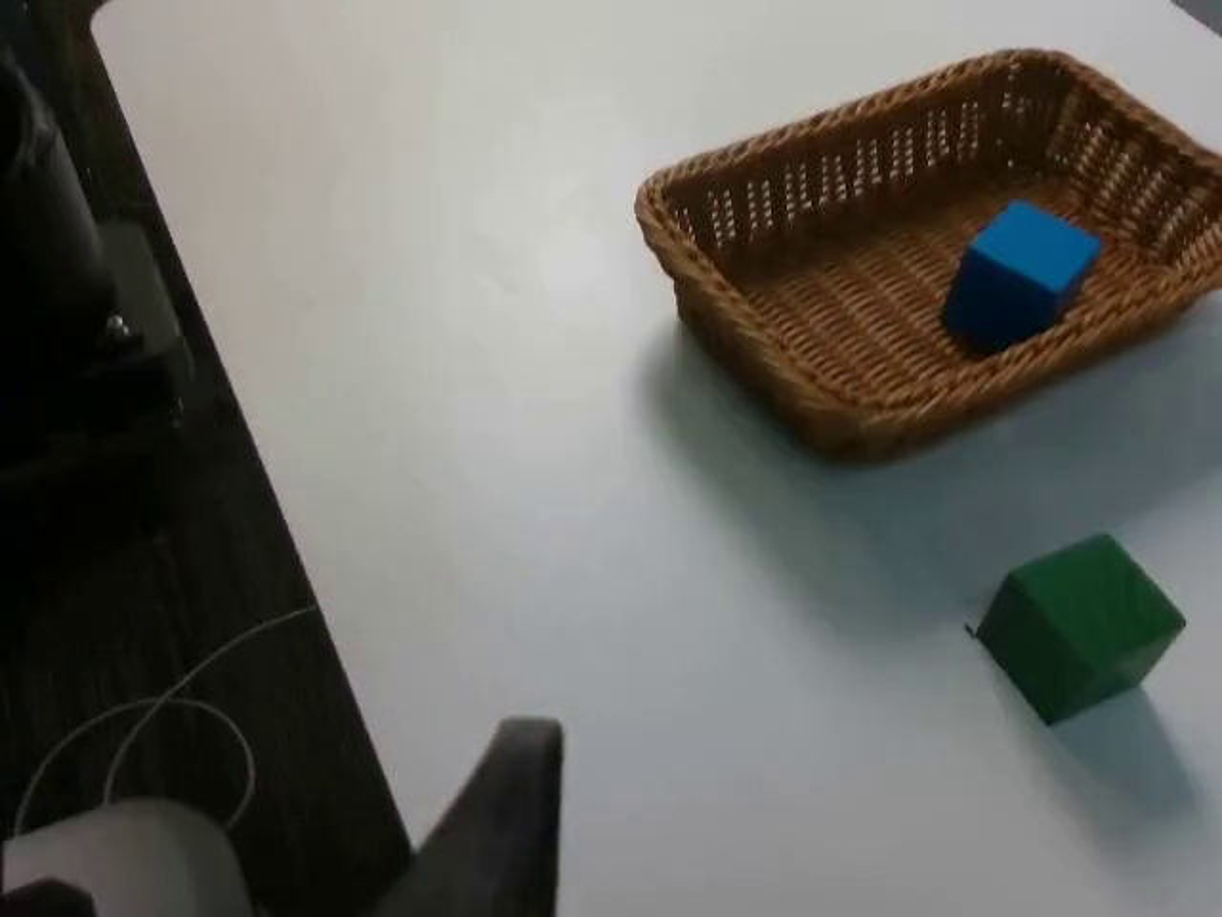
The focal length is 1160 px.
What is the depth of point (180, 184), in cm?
66.6
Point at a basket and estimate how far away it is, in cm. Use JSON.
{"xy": [764, 365], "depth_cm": 51.4}
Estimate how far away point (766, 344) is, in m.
0.512
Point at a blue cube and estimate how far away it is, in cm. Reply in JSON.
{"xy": [1022, 277], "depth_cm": 55.4}
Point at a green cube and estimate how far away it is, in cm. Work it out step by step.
Position in the image: (1083, 623)
Endpoints: (1011, 680), (1144, 571)
Size in pixels = √((1144 - 1011)² + (680 - 571)²) = 172 px
Real size ≈ 6.8 cm
Distance from the camera = focal length · real size / size in pixels = 1160 · 6.8 / 172 = 45.9 cm
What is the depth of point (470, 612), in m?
0.499
